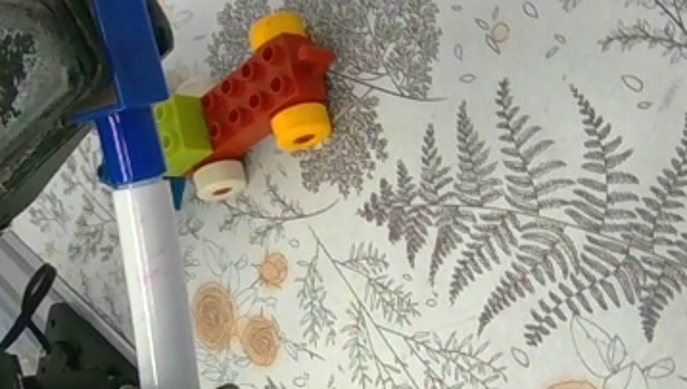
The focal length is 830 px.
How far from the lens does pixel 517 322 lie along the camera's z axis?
345 millimetres

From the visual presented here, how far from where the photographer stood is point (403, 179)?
0.38m

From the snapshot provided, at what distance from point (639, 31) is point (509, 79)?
0.165ft

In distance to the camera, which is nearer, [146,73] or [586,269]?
[146,73]

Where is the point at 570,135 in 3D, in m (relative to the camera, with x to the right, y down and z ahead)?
(0.082, -0.021, 0.335)

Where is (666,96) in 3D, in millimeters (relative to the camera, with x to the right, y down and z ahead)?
(107, -32, 314)

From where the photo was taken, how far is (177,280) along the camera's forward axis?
0.402ft

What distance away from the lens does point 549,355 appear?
13.15 inches

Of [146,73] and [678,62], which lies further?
[678,62]

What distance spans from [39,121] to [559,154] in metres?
0.25

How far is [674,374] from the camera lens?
30.4 centimetres

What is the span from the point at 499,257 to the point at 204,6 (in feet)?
0.76

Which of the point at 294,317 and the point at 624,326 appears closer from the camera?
the point at 624,326

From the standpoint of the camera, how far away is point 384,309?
38.7 centimetres

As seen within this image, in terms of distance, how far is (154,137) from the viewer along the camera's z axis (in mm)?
121

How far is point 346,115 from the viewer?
1.335 feet

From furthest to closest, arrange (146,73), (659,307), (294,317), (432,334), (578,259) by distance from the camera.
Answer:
(294,317)
(432,334)
(578,259)
(659,307)
(146,73)

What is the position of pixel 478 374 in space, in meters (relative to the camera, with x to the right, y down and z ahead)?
(0.055, 0.075, 0.354)

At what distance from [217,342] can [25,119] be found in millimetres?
362

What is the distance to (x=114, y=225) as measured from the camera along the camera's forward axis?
0.54 metres

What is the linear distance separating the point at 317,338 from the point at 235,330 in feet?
0.20

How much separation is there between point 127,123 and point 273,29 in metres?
0.30

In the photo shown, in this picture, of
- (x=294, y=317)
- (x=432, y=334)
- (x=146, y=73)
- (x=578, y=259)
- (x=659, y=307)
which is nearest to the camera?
(x=146, y=73)
